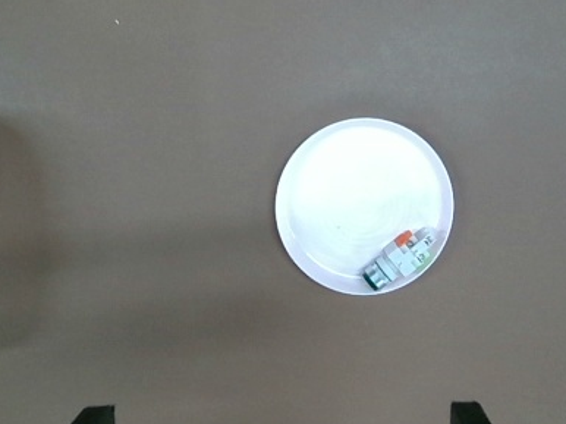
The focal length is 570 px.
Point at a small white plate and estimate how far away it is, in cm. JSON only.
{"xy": [365, 179], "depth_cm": 59.7}
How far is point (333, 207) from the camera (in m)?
0.60
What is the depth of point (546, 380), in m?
0.62
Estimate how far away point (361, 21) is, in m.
0.58
